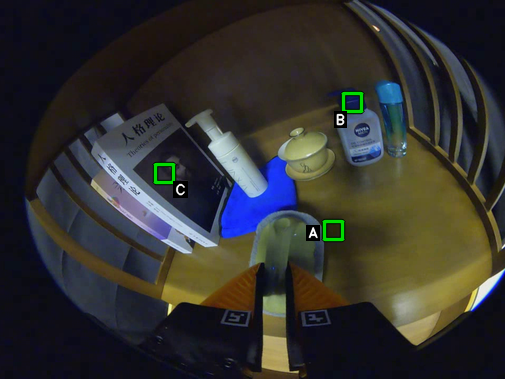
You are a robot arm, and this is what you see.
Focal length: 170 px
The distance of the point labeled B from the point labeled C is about 269 mm.
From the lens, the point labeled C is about 224 mm away.
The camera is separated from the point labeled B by 156 mm.
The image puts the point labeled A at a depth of 177 mm.
